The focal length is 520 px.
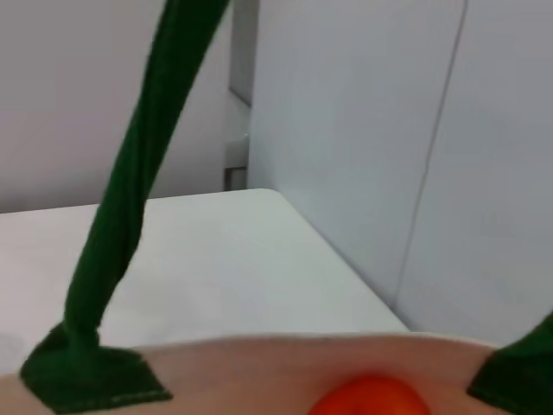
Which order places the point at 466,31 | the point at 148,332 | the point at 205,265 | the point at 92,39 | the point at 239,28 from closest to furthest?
the point at 466,31, the point at 148,332, the point at 205,265, the point at 92,39, the point at 239,28

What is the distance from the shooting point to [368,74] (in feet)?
1.67

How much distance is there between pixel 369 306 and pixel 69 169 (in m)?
0.44

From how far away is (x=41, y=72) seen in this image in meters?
0.63

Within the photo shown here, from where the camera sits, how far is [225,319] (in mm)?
479

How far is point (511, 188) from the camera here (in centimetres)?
37.0

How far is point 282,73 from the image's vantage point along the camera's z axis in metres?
0.69

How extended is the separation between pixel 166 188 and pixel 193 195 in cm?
8.5

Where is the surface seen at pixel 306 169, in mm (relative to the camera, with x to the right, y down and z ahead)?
(30, -50, 655)

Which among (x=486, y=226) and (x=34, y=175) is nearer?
(x=486, y=226)

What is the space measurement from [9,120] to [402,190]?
1.570ft

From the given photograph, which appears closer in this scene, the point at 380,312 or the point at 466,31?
the point at 466,31

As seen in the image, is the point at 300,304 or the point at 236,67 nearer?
the point at 300,304

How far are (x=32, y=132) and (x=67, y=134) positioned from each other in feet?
0.14

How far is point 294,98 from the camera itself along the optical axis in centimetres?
66.7

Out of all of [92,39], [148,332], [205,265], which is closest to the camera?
[148,332]

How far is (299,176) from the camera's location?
67.5cm

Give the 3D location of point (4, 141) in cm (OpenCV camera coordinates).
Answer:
(-34.1, -8.3, 65.0)

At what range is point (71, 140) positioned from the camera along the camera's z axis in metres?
0.69

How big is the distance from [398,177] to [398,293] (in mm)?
113

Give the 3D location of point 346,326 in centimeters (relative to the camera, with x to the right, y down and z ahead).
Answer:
(5.9, 10.9, 48.4)

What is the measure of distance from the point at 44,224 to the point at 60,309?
0.17 meters

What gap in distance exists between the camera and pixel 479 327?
1.365 ft
